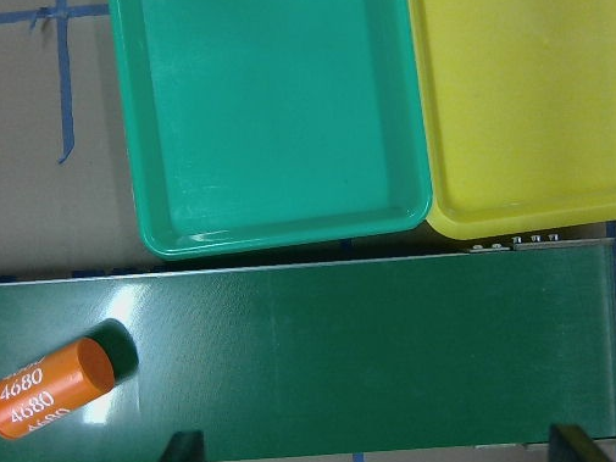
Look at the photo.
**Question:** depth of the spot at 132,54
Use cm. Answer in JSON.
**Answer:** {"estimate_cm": 49.9}

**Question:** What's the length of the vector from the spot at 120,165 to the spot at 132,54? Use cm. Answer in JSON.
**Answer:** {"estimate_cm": 9.7}

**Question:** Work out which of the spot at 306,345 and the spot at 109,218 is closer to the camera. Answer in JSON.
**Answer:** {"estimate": "spot at 306,345"}

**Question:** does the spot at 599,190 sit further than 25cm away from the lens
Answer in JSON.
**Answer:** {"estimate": true}

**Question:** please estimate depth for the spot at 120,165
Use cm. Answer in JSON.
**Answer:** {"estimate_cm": 51.7}

